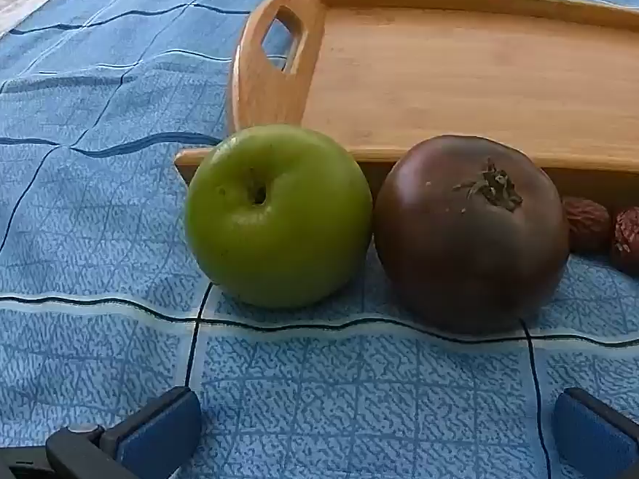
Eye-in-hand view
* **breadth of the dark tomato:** 6.2 centimetres
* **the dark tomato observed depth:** 15.4 centimetres
